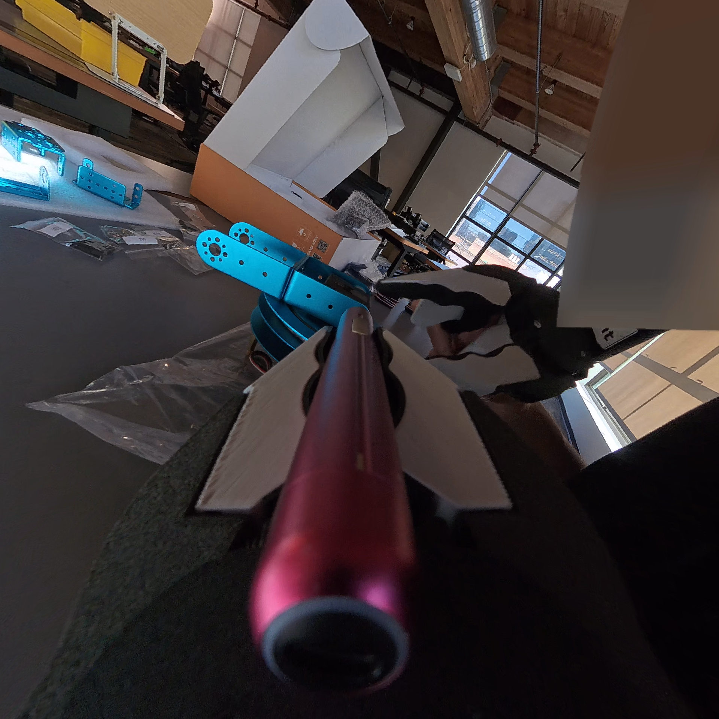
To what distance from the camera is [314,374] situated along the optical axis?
3.99 inches

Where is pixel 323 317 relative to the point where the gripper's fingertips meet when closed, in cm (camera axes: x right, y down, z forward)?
(-2.7, -1.7, 7.5)

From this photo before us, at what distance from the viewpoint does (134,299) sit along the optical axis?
0.836ft

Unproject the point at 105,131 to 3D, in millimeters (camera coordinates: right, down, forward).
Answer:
(-872, -783, 1037)

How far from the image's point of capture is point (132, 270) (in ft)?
0.922

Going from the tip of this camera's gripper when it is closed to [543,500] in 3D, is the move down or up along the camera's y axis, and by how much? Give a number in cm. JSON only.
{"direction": "down", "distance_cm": 4.4}

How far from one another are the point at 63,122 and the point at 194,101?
2.067m

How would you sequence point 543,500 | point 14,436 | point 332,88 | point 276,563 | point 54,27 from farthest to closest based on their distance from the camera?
point 54,27, point 332,88, point 14,436, point 543,500, point 276,563

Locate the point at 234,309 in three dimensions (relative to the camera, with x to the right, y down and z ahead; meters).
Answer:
(-0.133, -0.053, 0.322)

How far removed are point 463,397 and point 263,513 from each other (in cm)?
6.3

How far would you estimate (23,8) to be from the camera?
38.50 inches

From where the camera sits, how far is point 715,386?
2.134m

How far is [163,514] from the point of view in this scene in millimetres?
61

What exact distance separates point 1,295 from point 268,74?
1.524 ft

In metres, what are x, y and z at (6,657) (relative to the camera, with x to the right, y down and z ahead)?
(-0.113, 0.095, 0.096)

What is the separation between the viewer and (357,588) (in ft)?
0.132

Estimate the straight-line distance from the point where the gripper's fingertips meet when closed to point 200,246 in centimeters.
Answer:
13.4

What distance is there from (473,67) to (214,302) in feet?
19.164

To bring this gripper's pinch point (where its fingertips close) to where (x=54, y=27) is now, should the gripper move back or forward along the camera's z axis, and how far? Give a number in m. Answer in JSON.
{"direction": "forward", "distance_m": 0.811}

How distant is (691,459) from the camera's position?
0.708ft

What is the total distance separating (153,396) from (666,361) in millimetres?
4126

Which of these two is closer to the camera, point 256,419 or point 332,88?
point 256,419

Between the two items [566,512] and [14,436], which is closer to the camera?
[566,512]

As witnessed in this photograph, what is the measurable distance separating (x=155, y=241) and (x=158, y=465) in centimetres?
26.5

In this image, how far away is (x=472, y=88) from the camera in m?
4.535

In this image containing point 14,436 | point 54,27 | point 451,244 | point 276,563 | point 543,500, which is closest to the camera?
point 276,563

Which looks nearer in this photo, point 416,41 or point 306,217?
point 306,217
